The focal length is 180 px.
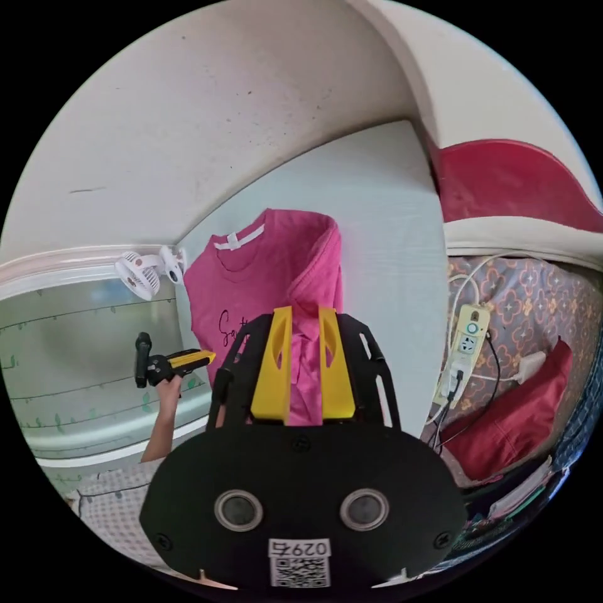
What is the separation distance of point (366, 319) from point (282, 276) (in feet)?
0.56

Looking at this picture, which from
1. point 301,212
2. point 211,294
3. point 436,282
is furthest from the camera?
point 211,294

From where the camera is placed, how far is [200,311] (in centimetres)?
54.9

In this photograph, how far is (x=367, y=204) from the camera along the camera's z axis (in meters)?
0.23

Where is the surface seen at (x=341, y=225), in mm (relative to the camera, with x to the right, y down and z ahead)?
(61, -130, 263)

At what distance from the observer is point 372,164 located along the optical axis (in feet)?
0.70

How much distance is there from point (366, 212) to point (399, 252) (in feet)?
0.26

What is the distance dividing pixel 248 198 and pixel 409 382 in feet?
1.67

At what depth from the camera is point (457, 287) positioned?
38.9 centimetres

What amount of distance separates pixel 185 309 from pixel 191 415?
2.661 feet

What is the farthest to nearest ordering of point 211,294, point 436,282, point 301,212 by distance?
point 211,294, point 301,212, point 436,282

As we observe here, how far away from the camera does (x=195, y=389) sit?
965mm

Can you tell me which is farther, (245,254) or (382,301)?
(245,254)

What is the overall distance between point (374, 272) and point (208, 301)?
484mm

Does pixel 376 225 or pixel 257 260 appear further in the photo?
pixel 257 260

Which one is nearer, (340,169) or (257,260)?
(340,169)

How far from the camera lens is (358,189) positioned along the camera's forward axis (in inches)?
9.29

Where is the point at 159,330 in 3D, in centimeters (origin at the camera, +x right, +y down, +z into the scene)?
(-78.0, 13.6, 75.0)

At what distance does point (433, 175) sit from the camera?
16.8 cm

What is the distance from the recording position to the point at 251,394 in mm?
64

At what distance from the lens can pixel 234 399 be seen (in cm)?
6.1

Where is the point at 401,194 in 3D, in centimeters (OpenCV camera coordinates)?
(14.4, -16.3, 20.2)

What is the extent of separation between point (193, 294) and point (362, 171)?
2.042ft
